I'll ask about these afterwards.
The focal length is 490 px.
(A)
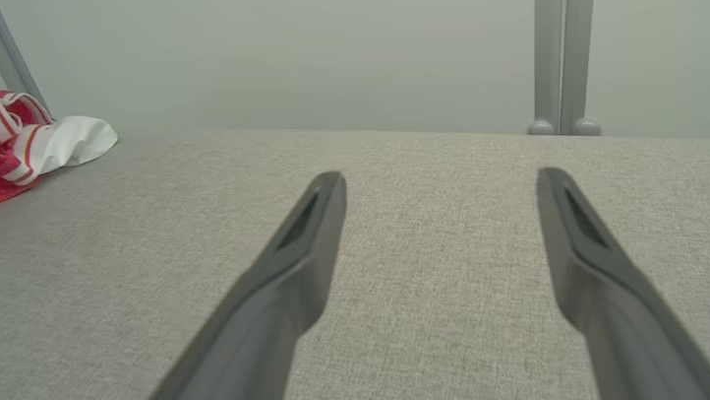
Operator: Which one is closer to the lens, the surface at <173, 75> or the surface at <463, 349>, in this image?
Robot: surface at <463, 349>
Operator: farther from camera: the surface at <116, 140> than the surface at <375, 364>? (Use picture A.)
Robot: yep
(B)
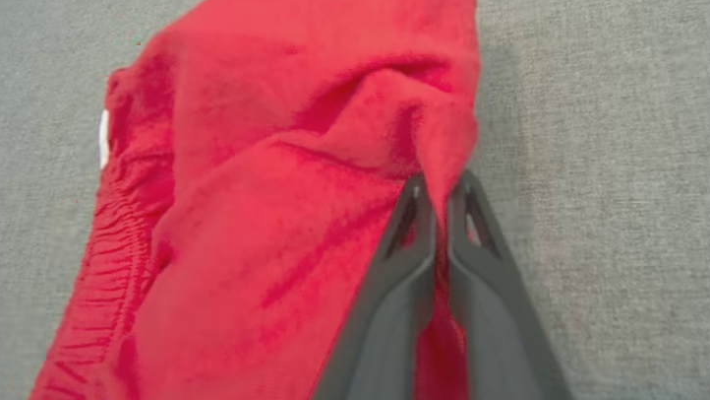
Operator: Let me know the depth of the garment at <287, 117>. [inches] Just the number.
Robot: 4.3
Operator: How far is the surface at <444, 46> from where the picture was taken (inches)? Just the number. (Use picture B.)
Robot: 4.0
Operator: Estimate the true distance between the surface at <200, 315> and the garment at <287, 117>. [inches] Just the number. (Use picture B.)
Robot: 1.8
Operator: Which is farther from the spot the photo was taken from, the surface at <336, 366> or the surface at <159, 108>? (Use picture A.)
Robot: surface at <159, 108>
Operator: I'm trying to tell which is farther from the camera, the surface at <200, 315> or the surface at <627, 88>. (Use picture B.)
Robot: surface at <627, 88>
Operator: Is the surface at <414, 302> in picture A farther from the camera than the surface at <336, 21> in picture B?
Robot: yep
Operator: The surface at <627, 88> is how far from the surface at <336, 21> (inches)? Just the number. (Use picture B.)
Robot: 4.0
